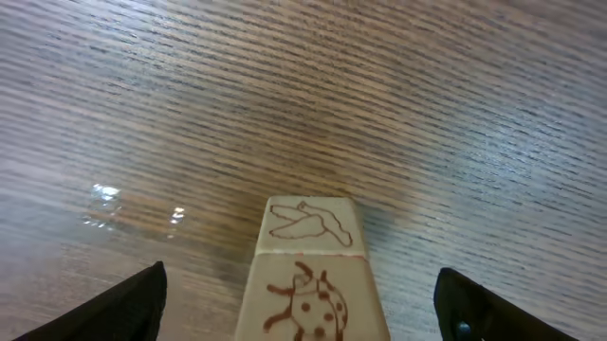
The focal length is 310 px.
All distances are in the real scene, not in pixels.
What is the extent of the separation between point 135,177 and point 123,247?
0.104 ft

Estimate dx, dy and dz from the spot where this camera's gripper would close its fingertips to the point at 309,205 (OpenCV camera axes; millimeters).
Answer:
(3, -23, 5)

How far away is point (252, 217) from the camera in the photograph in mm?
110

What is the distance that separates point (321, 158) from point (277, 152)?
0.015 meters

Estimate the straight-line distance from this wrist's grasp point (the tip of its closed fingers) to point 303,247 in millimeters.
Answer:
21

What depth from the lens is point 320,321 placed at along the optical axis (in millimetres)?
60

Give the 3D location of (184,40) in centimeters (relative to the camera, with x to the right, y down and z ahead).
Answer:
(-3.3, -3.7, 8.7)

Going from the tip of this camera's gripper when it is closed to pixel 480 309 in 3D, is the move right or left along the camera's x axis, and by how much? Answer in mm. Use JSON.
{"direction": "right", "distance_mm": 42}

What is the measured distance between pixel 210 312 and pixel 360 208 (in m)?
0.079

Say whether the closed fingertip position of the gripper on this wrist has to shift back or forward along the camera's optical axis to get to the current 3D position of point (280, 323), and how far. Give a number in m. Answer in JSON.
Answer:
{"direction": "back", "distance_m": 0.035}

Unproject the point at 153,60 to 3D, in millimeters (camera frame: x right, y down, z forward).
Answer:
(-43, -32, 89)

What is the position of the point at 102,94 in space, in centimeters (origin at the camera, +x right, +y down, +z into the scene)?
(-6.1, -2.3, 9.3)

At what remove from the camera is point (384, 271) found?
0.118m

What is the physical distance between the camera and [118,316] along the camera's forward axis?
71 mm

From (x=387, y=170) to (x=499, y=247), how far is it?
0.179ft

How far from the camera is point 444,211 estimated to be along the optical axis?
0.107 metres

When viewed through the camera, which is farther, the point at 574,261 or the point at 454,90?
the point at 574,261

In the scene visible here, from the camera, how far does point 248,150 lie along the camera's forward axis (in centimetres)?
10.0

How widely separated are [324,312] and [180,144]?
0.069 m

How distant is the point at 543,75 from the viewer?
0.290ft

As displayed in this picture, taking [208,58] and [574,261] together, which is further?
[574,261]

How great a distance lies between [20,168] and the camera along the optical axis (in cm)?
10.4

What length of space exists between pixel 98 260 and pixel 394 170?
11.7 cm

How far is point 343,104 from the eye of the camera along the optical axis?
0.093 meters

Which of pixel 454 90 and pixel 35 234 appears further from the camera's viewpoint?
pixel 35 234
